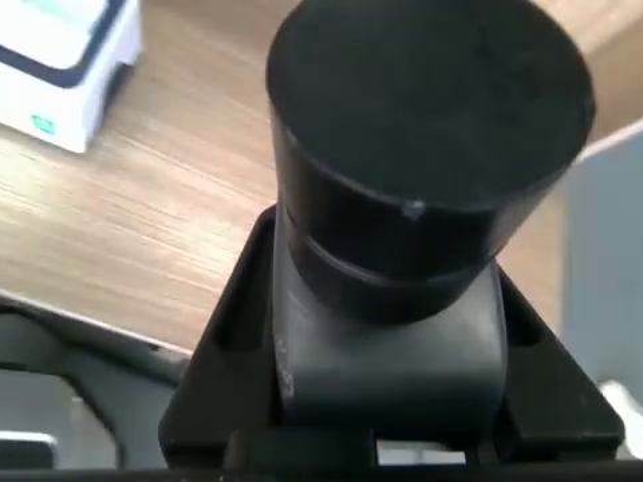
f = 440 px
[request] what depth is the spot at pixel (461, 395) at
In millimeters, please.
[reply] roughly 71mm
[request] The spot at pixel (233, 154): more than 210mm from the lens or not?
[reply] yes
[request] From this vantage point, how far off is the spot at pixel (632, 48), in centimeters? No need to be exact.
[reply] roughly 47cm
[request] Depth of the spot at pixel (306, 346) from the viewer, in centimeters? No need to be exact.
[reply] roughly 7cm
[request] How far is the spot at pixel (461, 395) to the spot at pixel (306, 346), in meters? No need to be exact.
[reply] roughly 0.03m
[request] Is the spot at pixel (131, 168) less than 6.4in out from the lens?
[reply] no
